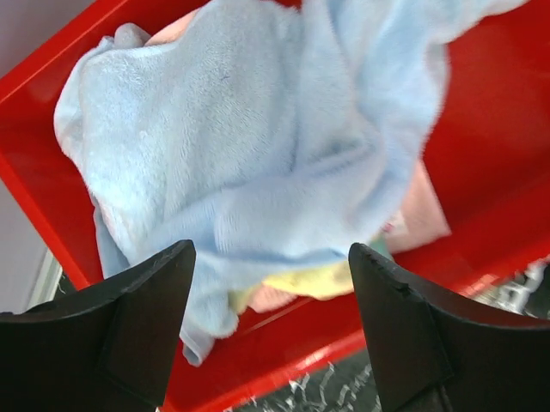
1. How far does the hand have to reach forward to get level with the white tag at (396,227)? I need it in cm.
8.4cm
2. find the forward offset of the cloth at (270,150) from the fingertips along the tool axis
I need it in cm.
8.3cm
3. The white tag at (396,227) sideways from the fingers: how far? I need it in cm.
9.9cm right
